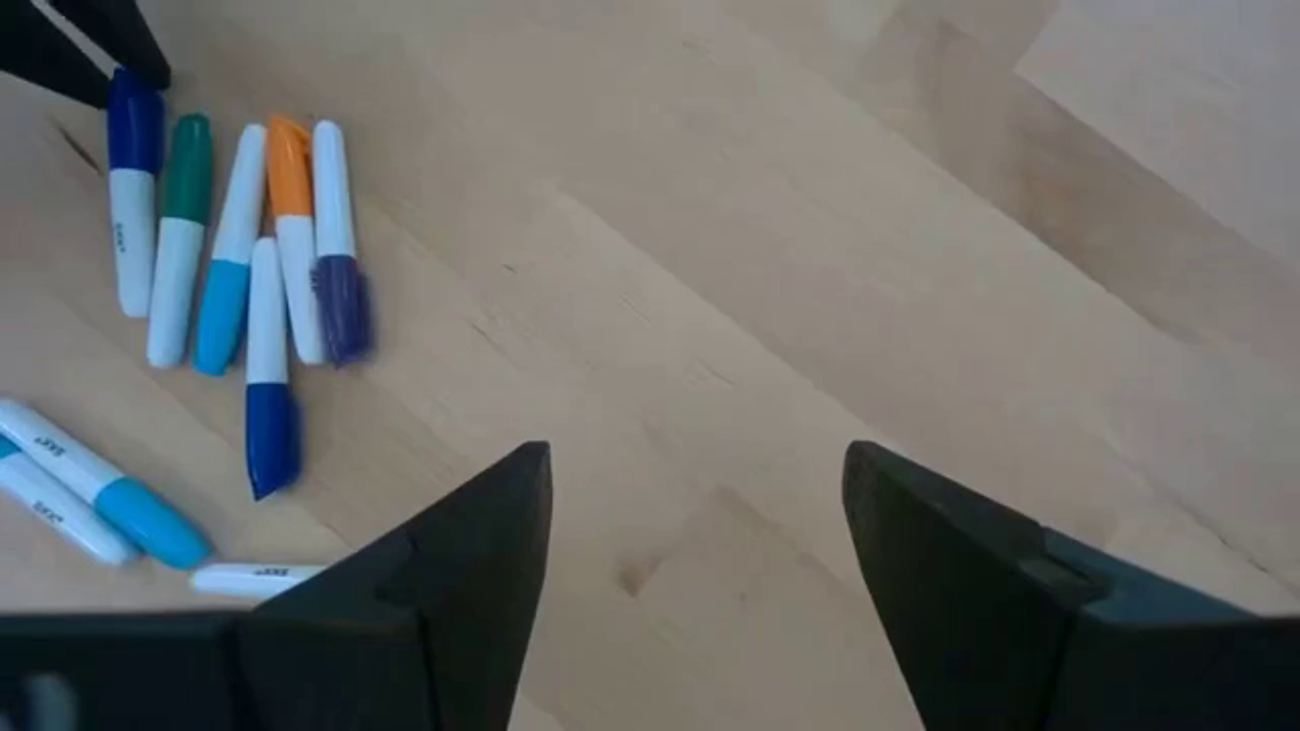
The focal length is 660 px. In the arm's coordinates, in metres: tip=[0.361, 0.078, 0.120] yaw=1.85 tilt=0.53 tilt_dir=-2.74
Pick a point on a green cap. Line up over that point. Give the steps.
Green cap: pixel (187, 200)
Where the gripper would land: (699, 477)
Offset right in the image ≈ -0.174 m
Offset up in the image ≈ 0.091 m
Image right, in the arm's axes = (cos(yaw), sin(yaw)) = (cos(1.85), sin(1.85)) = (-0.276, 0.961)
Image up, in the arm's axes = (-sin(yaw), cos(yaw)) = (-0.961, -0.276)
Move = offset right × image right + offset up × image up = -0.174 × (-0.276, 0.961) + 0.091 × (-0.961, -0.276) = (-0.039, -0.192) m
New position = tip + move = (0.361, 0.078) + (-0.039, -0.192) = (0.322, -0.114) m
Length of the move = √((-0.039)² + (-0.192)²) = 0.196 m
Lined up to begin with (within 0.02 m)? 0.196 ≥ 0.02, so no
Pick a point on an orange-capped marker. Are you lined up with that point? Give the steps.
Orange-capped marker: pixel (287, 135)
Where the gripper would land: (699, 477)
Offset right in the image ≈ -0.142 m
Offset up in the image ≈ 0.116 m
Image right, in the arm's axes = (cos(yaw), sin(yaw)) = (cos(1.85), sin(1.85)) = (-0.276, 0.961)
Image up, in the arm's axes = (-sin(yaw), cos(yaw)) = (-0.961, -0.276)
Move = offset right × image right + offset up × image up = -0.142 × (-0.276, 0.961) + 0.116 × (-0.961, -0.276) = (-0.072, -0.168) m
New position = tip + move = (0.361, 0.078) + (-0.072, -0.168) = (0.289, -0.090) m
Length of the move = √((-0.072)² + (-0.168)²) = 0.183 m
Lined up (within 0.02 m)? 0.183 ≥ 0.02, so no
